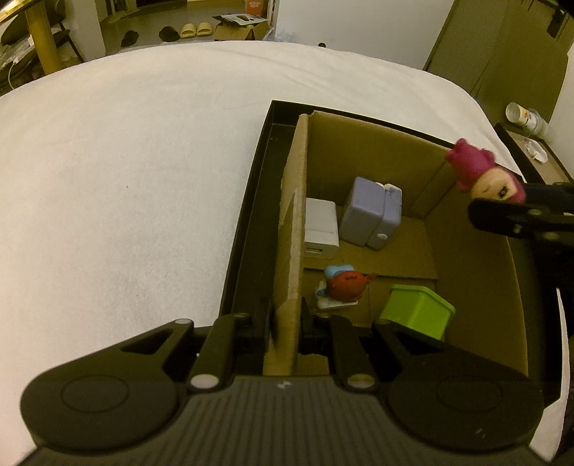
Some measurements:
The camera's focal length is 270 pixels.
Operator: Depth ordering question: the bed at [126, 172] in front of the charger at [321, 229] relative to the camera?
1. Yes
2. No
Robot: 2
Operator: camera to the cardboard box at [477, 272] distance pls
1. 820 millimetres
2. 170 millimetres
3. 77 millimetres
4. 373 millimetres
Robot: 2
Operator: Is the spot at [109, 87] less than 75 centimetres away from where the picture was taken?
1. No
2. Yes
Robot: 2
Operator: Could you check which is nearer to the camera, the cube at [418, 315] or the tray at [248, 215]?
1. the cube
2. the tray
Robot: 1
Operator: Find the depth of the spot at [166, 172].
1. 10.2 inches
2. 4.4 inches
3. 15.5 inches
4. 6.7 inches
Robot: 1
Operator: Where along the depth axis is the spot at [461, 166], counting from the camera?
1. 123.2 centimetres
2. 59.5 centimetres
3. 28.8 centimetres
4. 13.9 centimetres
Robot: 4
